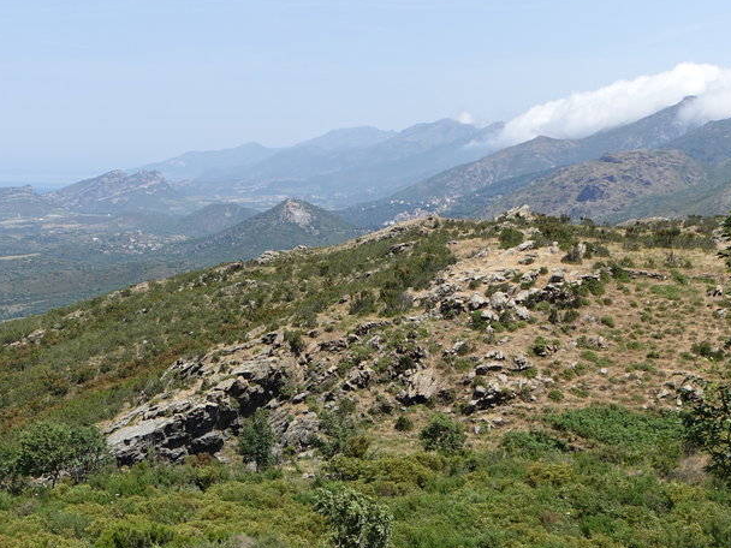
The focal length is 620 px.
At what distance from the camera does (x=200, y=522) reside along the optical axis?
539 inches

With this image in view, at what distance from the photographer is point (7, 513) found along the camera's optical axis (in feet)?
49.0

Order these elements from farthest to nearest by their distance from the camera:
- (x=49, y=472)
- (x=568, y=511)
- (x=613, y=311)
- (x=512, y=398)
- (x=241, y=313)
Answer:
(x=241, y=313) → (x=613, y=311) → (x=512, y=398) → (x=49, y=472) → (x=568, y=511)

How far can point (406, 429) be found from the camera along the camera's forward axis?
22.4m

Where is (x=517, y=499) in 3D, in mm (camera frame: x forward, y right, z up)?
(15325, 3606, -5598)

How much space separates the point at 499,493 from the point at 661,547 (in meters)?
3.90

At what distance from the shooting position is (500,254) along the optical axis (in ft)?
117

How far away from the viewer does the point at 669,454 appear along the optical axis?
18652 mm

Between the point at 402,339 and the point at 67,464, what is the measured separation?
14.2 meters

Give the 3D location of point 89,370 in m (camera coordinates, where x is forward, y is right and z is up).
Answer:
(36.46, -17.45, -6.14)

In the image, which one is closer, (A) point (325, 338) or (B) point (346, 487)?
(B) point (346, 487)

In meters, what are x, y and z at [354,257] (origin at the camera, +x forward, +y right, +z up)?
(48.24, -1.24, 0.92)

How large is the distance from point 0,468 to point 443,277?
22077mm

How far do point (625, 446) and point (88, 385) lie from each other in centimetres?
2810

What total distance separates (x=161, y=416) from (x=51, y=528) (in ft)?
34.7

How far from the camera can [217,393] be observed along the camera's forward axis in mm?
24624

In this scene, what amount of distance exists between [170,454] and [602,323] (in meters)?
18.2

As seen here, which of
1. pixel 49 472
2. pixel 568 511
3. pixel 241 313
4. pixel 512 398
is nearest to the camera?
pixel 568 511

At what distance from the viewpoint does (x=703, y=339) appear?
1016 inches

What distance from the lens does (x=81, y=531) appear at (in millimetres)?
13248

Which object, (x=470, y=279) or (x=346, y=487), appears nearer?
(x=346, y=487)

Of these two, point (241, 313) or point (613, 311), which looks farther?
point (241, 313)

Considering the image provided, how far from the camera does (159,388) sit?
29.3 metres
